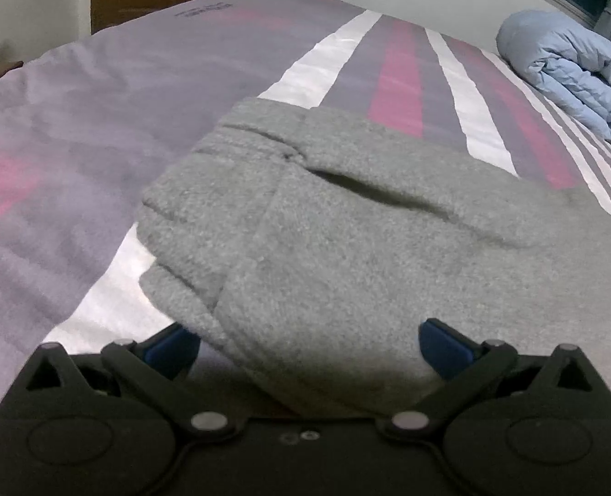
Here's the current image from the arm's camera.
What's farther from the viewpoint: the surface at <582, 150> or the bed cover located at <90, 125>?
surface at <582, 150>
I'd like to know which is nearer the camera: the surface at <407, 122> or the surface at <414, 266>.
surface at <414, 266>
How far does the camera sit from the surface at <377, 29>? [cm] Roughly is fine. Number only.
66
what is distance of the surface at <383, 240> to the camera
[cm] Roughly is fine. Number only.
16
